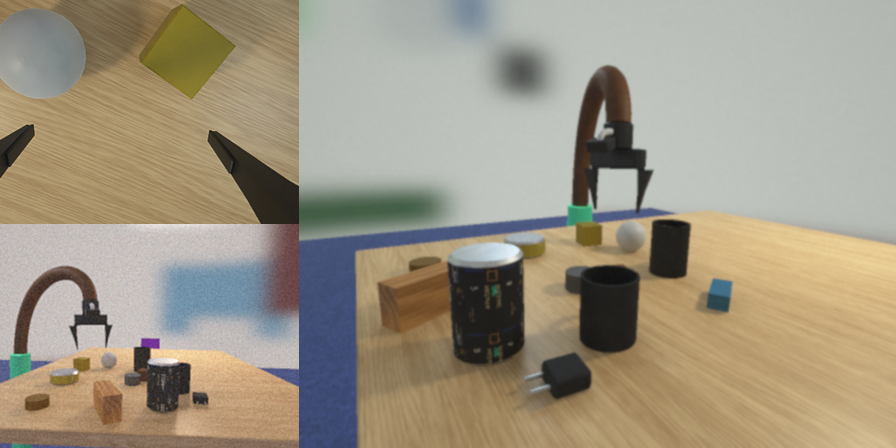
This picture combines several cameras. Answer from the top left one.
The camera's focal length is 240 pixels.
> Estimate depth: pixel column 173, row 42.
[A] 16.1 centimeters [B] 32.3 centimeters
[A]
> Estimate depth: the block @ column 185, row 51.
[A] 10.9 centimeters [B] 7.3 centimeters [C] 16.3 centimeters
[C]
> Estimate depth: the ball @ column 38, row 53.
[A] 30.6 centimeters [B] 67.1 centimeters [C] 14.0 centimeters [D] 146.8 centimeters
[C]
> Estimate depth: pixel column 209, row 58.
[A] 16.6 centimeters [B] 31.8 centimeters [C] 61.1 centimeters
[A]
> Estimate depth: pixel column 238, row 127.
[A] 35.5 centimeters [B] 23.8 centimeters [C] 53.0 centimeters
[B]
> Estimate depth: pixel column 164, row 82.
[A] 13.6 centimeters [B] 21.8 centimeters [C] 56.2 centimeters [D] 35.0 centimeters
[B]
